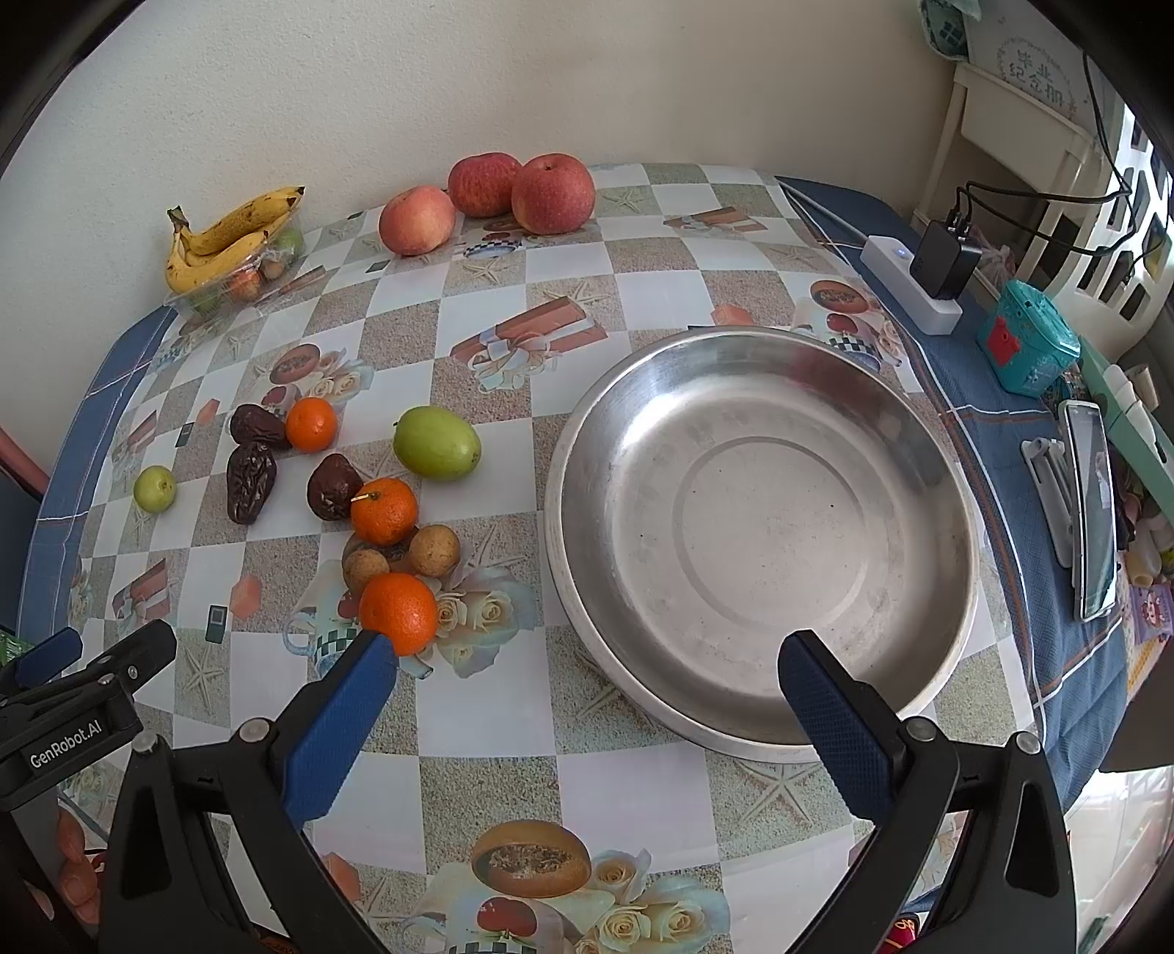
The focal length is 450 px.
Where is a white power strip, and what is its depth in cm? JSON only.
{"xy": [886, 256], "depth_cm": 29.1}
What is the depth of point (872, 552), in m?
0.204
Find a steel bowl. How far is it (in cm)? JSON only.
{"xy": [739, 488], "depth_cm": 22.5}
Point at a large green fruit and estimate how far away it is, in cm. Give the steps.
Location: (438, 445)
Endpoints: (421, 475), (452, 413)
Size in the image = √((452 − 421)² + (475 − 413)²) = 69 px
Real size ≈ 3.5 cm
Distance = focal length × real size / size in the image = 450 × 3.5 / 69 = 22.8 cm
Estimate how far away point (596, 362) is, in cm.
26.5
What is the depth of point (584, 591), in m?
0.179
